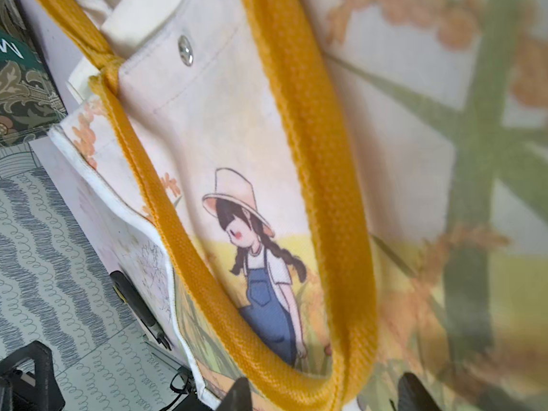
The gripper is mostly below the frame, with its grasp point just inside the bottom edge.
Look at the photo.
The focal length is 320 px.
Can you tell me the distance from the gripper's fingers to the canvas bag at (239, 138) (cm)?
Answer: roughly 8.8 cm
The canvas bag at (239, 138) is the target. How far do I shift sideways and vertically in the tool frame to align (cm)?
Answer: Move the gripper 3.3 cm to the left and 5.6 cm up.
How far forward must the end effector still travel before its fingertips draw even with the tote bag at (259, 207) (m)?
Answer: Something like 0.061 m.
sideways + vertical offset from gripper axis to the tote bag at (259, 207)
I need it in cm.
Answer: To line the gripper up with the tote bag at (259, 207) in its own frame, it should move 2.8 cm to the left and 2.7 cm up.
